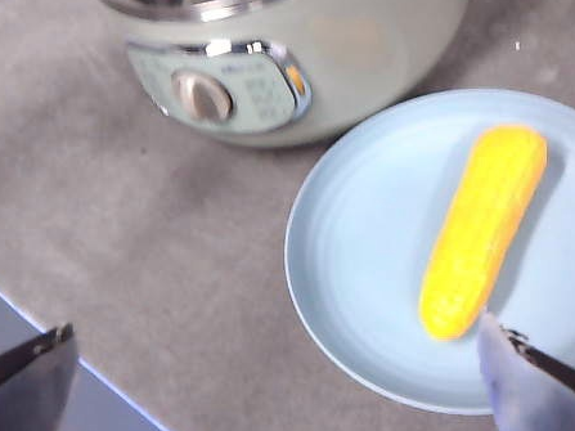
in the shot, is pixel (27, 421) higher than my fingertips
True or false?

false

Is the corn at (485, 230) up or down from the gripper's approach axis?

down

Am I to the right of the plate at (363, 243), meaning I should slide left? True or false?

false

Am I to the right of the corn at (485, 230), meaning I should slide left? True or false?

false

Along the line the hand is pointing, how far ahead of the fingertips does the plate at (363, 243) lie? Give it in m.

0.22 m

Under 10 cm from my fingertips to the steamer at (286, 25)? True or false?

false

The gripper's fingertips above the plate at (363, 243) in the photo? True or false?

false

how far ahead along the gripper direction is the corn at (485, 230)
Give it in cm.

17 cm

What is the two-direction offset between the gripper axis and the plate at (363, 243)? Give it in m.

right: 0.05 m / down: 0.07 m

